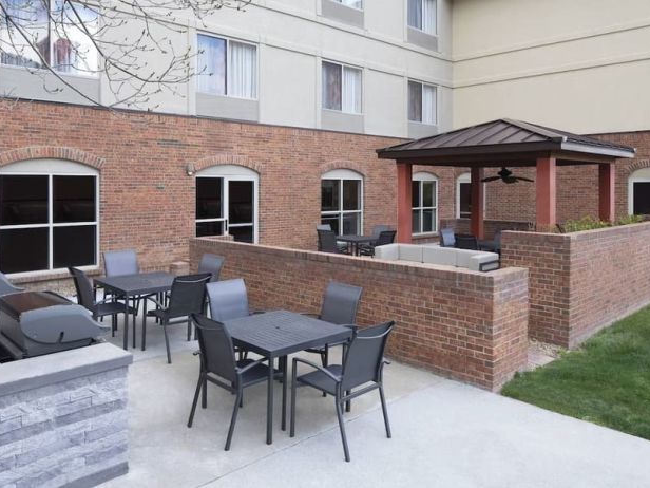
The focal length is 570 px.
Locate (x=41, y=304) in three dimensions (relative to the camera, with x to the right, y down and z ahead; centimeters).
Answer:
(-214, 46, 428)

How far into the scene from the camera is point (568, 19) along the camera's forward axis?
18345 millimetres

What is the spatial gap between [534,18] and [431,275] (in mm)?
16031

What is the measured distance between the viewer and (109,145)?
37.0 ft

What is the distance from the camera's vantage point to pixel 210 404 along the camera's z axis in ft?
17.3

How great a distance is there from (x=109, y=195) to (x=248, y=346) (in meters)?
7.84

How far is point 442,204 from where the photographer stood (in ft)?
66.3

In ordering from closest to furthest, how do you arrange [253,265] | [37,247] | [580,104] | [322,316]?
1. [322,316]
2. [253,265]
3. [37,247]
4. [580,104]

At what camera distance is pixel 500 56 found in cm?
1980

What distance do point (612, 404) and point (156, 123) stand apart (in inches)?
392

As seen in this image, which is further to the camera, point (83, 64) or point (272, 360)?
point (83, 64)

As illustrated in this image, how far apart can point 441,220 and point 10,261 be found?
1403 centimetres

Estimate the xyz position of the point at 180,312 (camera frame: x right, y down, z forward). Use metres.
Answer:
(-1.75, 0.82, 6.89)

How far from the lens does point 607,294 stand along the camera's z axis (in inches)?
337

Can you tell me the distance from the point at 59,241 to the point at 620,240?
9.84m

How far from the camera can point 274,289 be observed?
27.3 feet

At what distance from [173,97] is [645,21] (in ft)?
45.3

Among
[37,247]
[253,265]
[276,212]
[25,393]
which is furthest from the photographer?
[276,212]

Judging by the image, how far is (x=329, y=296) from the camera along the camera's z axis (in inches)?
238

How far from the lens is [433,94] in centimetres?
2019

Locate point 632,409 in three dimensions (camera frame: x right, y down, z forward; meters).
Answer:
(2.89, 1.55, 5.41)

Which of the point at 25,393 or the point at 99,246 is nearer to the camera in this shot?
the point at 25,393

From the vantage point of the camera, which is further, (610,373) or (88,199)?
(88,199)
